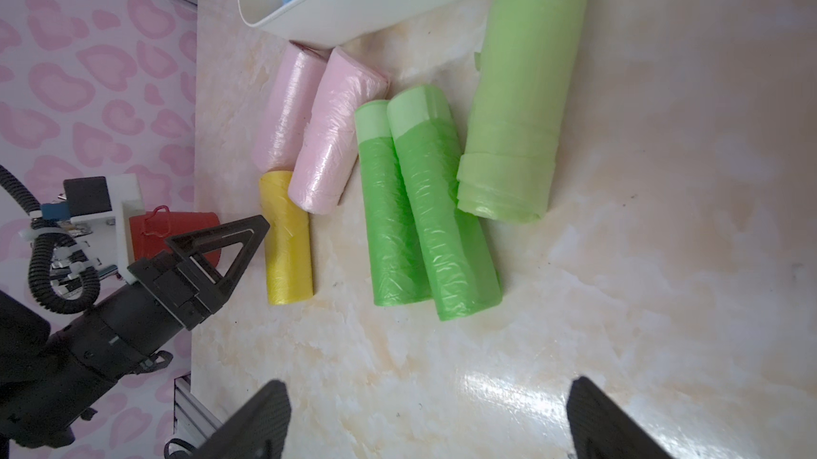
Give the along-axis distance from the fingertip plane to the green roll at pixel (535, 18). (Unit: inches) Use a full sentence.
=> For the fingertips to be even with the green roll at pixel (535, 18), the arm must advance 5 in.
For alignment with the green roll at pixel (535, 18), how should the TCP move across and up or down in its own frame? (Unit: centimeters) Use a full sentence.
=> The alignment correction needed for the green roll at pixel (535, 18) in the gripper frame is 6 cm to the right and 10 cm up.
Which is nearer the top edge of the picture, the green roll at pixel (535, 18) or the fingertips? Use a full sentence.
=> The green roll at pixel (535, 18) is nearer the top of the picture than the fingertips.
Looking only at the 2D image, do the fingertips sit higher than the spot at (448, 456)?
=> Yes.
